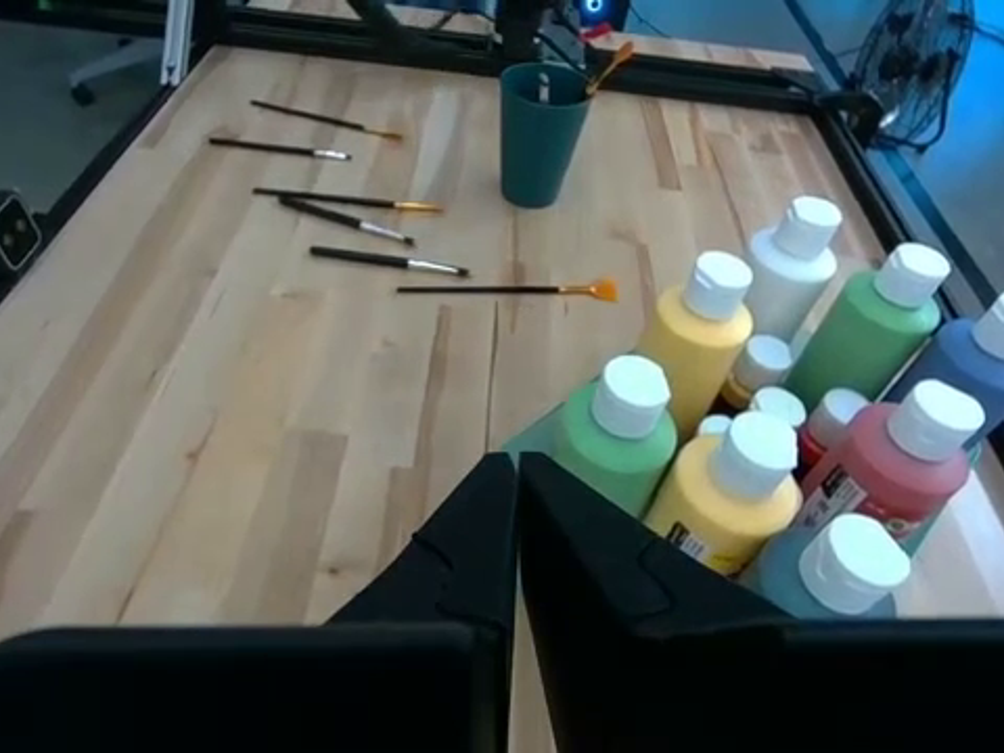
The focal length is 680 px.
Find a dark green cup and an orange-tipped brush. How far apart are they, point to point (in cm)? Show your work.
Dark green cup: pixel (540, 126), depth ≈ 56.3 cm
Orange-tipped brush: pixel (601, 289), depth ≈ 55.7 cm
Gap in the image plane ≈ 14.5 cm
Depth gap = 56.3 − 55.7 = 0.6 cm
Distance = √(gap in the image plane² + depth gap²) = √(14.5² + 0.6²) = 14.5 cm
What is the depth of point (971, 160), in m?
2.59
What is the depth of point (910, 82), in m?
2.34
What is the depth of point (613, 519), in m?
0.08
